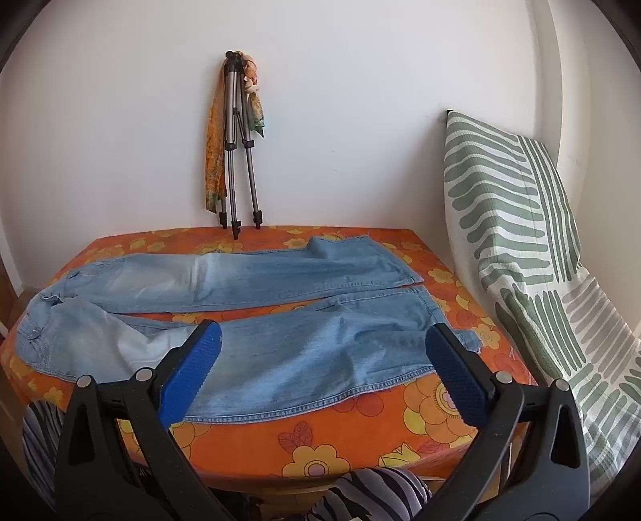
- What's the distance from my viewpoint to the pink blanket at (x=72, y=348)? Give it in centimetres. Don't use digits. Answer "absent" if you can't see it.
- absent
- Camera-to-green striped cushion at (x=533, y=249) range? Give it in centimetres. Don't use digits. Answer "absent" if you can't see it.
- fifty-three centimetres
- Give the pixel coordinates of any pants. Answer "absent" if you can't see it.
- (x=281, y=353)
